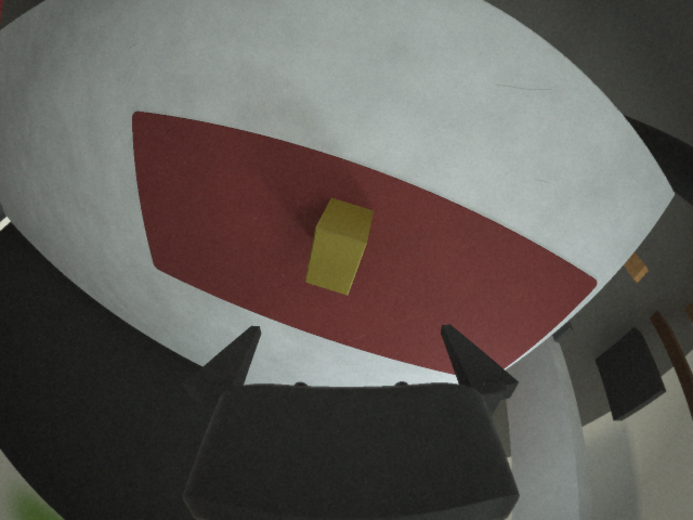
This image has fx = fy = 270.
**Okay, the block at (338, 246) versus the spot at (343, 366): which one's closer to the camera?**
block at (338, 246)

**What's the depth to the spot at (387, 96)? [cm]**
15.2

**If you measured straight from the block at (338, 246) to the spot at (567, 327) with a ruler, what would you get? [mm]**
1436

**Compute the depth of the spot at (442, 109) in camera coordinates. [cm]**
15.0

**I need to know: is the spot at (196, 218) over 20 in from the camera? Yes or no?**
no

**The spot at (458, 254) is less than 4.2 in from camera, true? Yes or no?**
no

